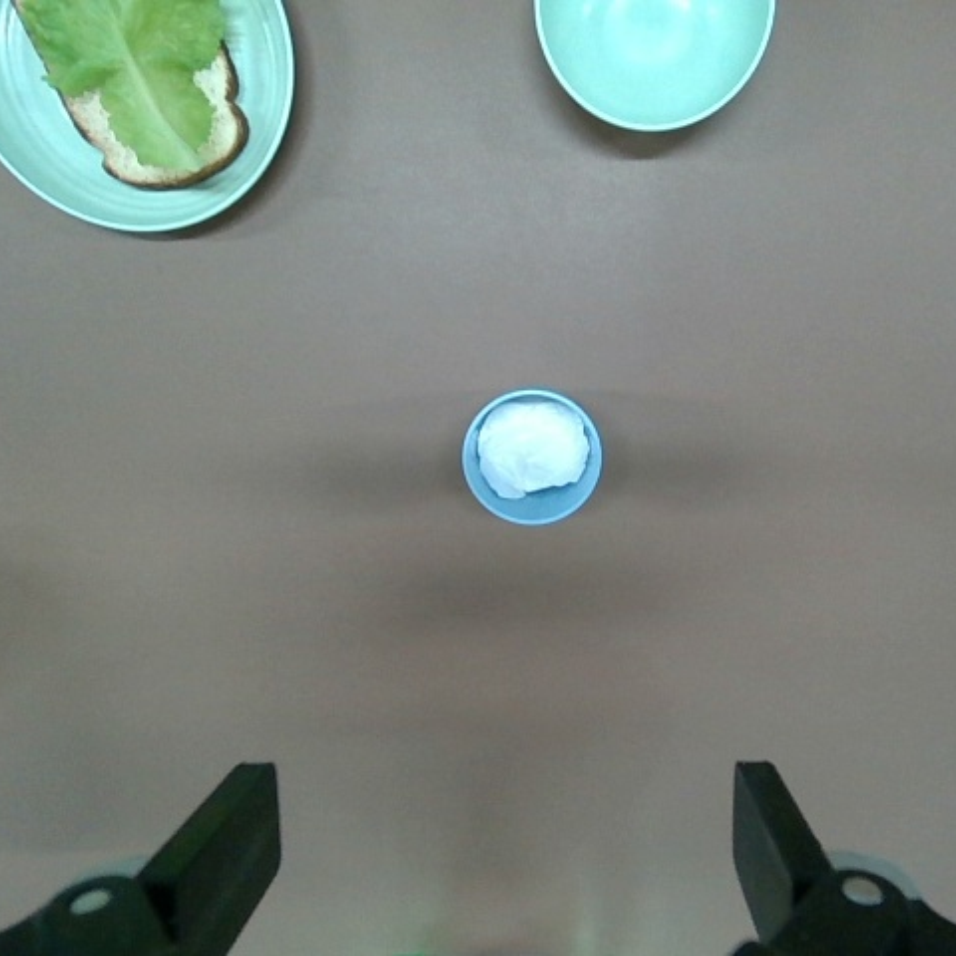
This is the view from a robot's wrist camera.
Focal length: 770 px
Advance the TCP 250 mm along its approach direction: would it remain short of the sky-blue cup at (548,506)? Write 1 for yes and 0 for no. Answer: 1
